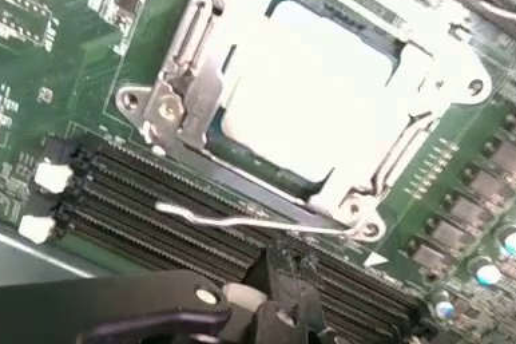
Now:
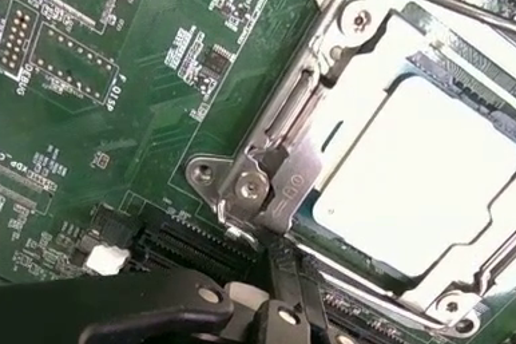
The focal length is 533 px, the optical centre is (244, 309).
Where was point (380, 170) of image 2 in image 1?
[272, 86]
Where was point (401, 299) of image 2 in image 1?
[309, 204]
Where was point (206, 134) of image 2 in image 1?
[129, 66]
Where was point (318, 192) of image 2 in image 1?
[224, 108]
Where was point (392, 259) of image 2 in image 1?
[294, 166]
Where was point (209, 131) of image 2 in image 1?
[131, 64]
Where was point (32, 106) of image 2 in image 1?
out of view
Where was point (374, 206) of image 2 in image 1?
[272, 119]
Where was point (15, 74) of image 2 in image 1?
out of view
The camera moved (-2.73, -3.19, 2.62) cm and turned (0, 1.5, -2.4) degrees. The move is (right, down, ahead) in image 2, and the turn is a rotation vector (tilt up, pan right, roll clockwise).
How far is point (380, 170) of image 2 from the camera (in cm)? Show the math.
Match in image 1: (272, 86)
Lens distortion: small
Without the rotation = (272, 86) rotated by (0, -1.5, 2.4) degrees = (267, 87)
Parallax in x = 267 - 380 = -113 px
Pixels from centre = 267 - 244 = 23 px
Depth = (focal length * move right - pixels from centre * move ahead) / parallax = (533 * (-2.73) - 23 * 2.62) / (-113) = (-1455.09 - 60.26) / (-113) = -1515.35 / (-113) = 13.4 cm
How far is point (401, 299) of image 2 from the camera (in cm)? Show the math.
Match in image 1: (309, 204)
Lens distortion: small
Without the rotation = (309, 204) rotated by (0, -1.5, 2.4) degrees = (299, 207)
Parallax in x = 299 - 401 = -102 px
Pixels from centre = 299 - 244 = 55 px
Depth = (focal length * move right - pixels from centre * move ahead) / parallax = (533 * (-2.73) - 55 * 2.62) / (-102) = (-1455.09 - 144.1) / (-102) = -1599.19 / (-102) = 15.7 cm
